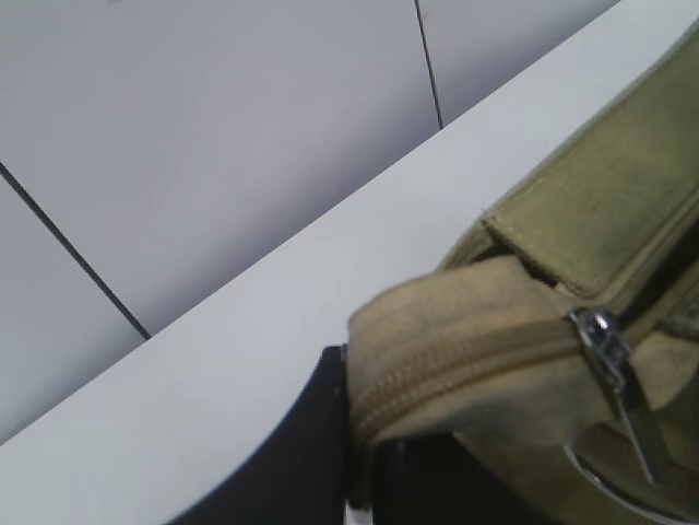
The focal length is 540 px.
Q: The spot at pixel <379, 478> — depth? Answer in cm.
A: 7.6 cm
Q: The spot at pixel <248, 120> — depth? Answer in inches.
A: 17.6 in
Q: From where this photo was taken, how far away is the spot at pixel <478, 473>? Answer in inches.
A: 2.9 in
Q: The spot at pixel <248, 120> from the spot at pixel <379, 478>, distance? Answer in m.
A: 0.406 m
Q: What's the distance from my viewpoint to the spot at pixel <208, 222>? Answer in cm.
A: 46.0 cm
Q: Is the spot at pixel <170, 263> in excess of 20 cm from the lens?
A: Yes
